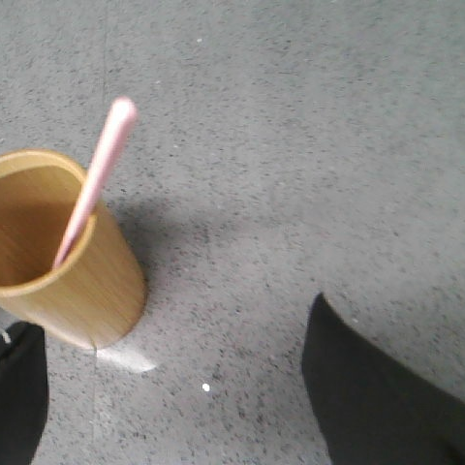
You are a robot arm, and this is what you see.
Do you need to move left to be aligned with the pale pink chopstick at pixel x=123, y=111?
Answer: Yes.
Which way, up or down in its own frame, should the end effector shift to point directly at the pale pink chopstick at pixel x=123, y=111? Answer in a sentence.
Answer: In gripper coordinates, pointing straight at the pale pink chopstick at pixel x=123, y=111 requires the gripper to move up.
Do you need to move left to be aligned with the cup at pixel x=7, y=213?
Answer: Yes.
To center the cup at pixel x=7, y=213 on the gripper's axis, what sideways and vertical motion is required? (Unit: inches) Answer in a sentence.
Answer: The sideways and vertical offset from the gripper's axis to the cup at pixel x=7, y=213 is 3.8 inches left and 1.0 inches down.
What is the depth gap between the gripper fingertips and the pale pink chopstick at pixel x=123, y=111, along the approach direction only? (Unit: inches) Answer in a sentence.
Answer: The remaining forward travel before the fingers are even with the pale pink chopstick at pixel x=123, y=111 is 2.6 inches.
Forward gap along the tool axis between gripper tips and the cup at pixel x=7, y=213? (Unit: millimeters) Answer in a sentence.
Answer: The remaining forward travel before the fingers are even with the cup at pixel x=7, y=213 is 169 millimeters.
